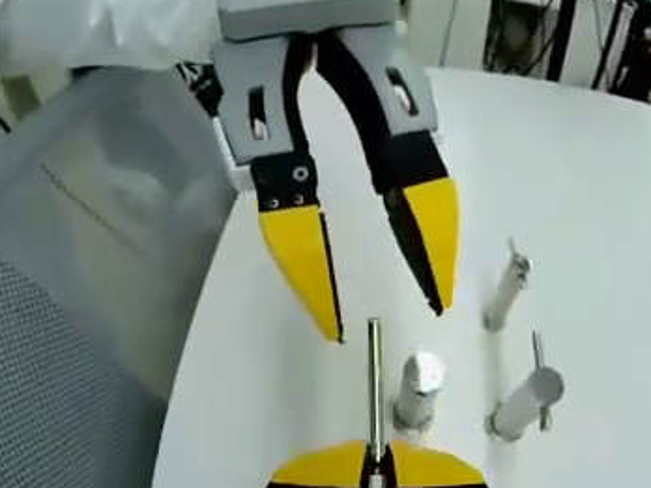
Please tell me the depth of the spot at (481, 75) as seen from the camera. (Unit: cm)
52.5 cm
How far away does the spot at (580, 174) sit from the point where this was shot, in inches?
14.0 in
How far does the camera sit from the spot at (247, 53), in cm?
15.0 cm
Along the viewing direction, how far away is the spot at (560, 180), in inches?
13.8 in
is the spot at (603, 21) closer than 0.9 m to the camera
Nope
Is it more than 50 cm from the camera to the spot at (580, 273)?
Nope
